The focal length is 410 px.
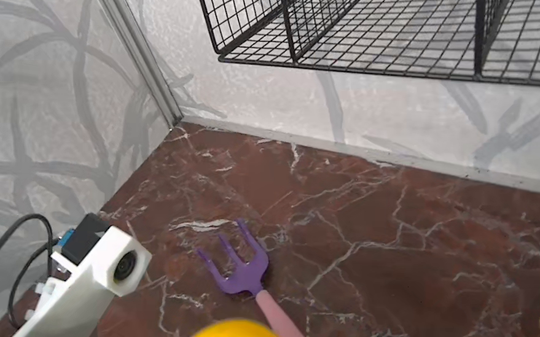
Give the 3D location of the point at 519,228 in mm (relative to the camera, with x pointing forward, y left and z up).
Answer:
(493, -275, -58)

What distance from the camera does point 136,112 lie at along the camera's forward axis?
0.833 m

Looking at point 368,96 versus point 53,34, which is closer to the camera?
point 368,96

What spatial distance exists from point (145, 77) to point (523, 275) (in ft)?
2.234

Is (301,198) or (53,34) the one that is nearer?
(301,198)

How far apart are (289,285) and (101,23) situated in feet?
1.789

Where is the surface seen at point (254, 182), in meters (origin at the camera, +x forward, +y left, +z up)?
(0.666, 0.029, -0.017)

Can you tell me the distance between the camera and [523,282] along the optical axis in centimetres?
45.5

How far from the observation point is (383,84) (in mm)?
573

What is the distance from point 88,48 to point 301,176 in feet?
1.449

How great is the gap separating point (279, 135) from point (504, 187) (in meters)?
0.339

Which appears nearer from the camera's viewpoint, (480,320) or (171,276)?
(480,320)

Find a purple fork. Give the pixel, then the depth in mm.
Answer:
[242,272], 547 mm

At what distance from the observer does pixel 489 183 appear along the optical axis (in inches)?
21.33

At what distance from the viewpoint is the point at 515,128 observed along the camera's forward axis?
519 mm

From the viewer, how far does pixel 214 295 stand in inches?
21.63

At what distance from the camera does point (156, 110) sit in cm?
87.2

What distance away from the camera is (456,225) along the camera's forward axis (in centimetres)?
51.8
